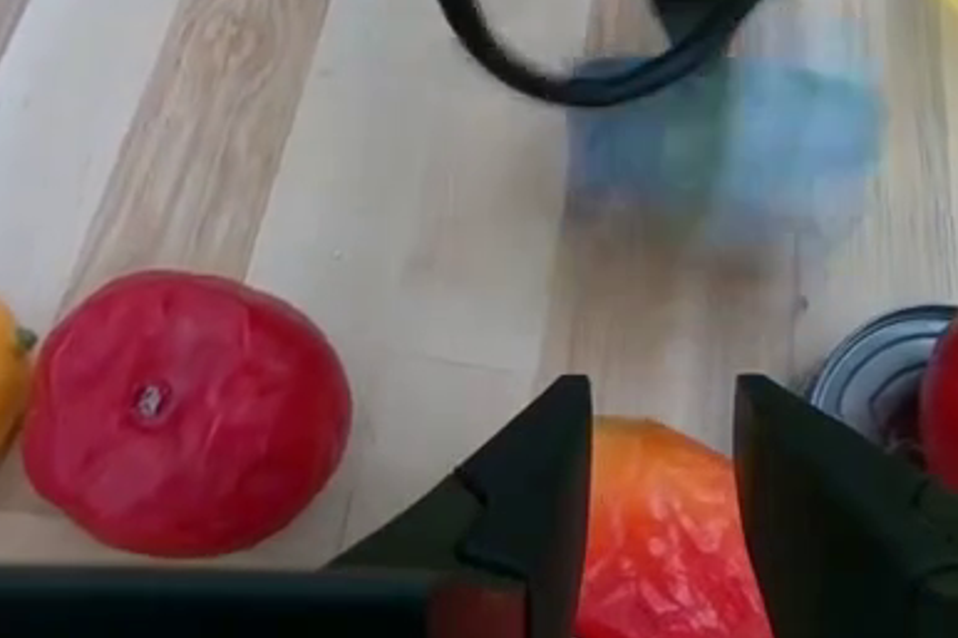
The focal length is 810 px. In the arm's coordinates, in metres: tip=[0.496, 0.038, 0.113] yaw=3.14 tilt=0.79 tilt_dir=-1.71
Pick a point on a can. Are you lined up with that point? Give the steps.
Can: at (864, 388)
Where the gripper would land if lowered vertically: (566, 522)
Gap right in the picture: about 0.077 m
Gap up in the picture: about 0.032 m
Picture right, in the arm's axes = (cos(yaw), sin(yaw)) = (cos(3.14), sin(3.14)) = (-1.000, 0.002)
Picture up, in the arm's axes = (-sin(yaw), cos(yaw)) = (-0.002, -1.000)
Move = gap right * picture right + gap up * picture up = 0.077 * (-1.000, 0.002) + 0.032 * (-0.002, -1.000) = (-0.077, -0.032) m
New position = tip + move = (0.496, 0.038) + (-0.077, -0.032) = (0.419, 0.006) m
Distance to move = sqrt((-0.077)^2 + (-0.032)^2) = 0.083 m
Lined up (within 0.02 m)? 0.083 >= 0.02, so no
